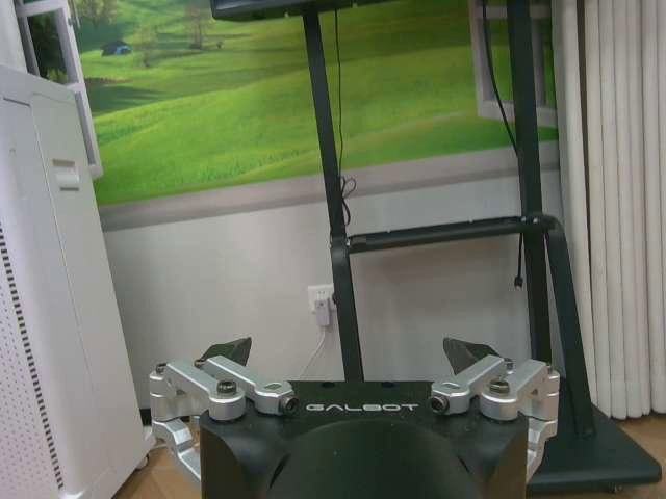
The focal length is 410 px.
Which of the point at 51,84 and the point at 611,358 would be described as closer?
the point at 51,84

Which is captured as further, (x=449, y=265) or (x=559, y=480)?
(x=449, y=265)

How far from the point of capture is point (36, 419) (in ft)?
2.786

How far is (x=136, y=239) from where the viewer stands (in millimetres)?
1327

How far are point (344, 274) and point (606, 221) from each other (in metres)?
0.679

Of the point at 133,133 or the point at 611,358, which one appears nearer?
the point at 611,358

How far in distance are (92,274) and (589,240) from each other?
1274mm

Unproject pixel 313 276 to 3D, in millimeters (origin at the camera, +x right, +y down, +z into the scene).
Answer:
(-45, 74, 1284)

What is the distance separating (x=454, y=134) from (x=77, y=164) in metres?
1.010

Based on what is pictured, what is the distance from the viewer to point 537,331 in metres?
1.120

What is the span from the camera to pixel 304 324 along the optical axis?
4.306ft

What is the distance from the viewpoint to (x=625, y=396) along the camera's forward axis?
1.073 m

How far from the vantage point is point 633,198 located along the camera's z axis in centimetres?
101.4

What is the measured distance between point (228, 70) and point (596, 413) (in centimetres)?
137.2

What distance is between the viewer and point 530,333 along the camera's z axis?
115.3 centimetres

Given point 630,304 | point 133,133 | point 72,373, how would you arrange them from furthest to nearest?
point 133,133 > point 630,304 > point 72,373

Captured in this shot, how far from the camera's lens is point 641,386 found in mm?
1070

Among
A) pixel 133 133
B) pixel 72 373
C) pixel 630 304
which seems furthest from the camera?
pixel 133 133

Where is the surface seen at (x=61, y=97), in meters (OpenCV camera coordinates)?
(-0.645, -0.377, 0.980)

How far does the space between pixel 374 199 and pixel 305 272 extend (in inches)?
12.31

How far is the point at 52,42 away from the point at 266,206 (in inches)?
32.94

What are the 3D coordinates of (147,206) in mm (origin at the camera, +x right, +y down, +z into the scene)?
(-581, -149, 1305)

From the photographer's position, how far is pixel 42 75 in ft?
4.140
